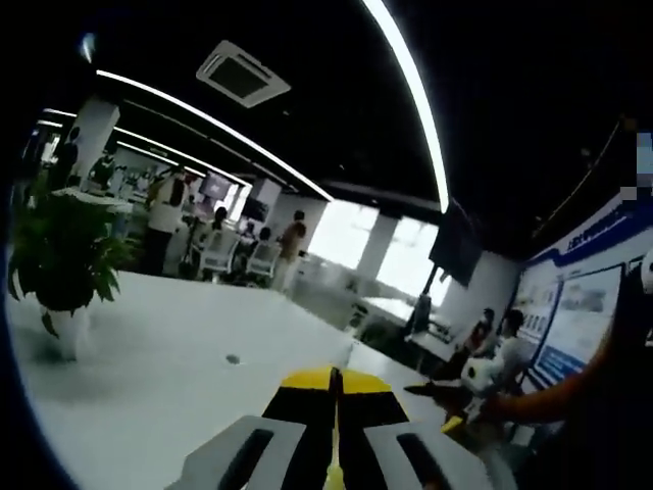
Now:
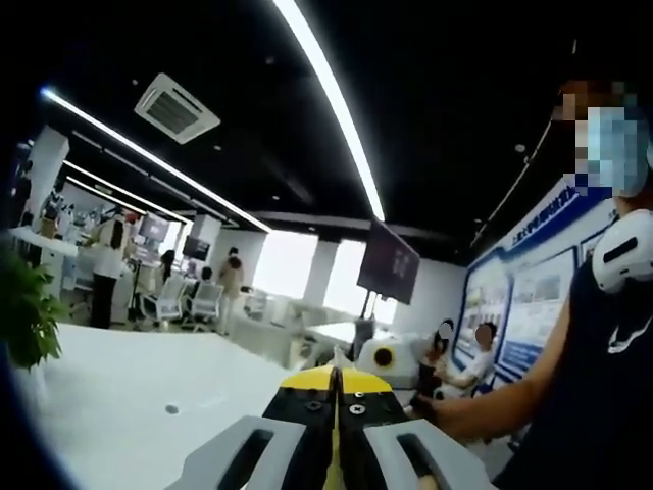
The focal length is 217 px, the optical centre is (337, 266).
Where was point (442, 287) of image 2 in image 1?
[494, 279]
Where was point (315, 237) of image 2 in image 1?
[376, 210]
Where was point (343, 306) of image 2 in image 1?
[394, 283]
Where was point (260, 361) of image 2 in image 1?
[319, 323]
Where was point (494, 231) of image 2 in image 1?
[552, 232]
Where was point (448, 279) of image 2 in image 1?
[501, 272]
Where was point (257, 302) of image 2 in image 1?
[310, 267]
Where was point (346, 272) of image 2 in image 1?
[403, 248]
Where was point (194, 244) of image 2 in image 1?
[254, 205]
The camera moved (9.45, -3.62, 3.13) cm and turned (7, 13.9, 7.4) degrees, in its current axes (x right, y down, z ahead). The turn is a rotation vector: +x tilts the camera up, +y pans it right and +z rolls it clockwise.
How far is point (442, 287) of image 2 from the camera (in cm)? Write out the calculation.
Same point in image 1: (494, 279)
Lens distortion: too large to triangulate
Depth by eye: about 429.7 cm
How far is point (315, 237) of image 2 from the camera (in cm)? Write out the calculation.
Same point in image 1: (376, 210)
Lens distortion: small
Corrected for the turn = (376, 210) rotated by (-7, -13.9, -7.4) degrees = (317, 237)
Disparity in x = 317 - 315 = 2 px, too small to triangulate
Depth by eye: about 537.4 cm
